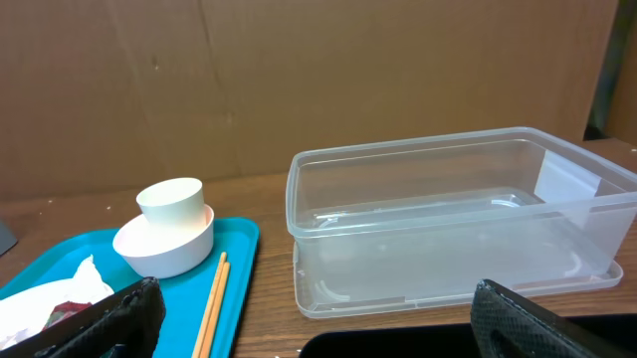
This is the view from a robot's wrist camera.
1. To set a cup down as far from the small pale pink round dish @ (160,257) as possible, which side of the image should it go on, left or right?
Right.
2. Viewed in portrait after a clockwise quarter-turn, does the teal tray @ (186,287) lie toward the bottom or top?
Top.
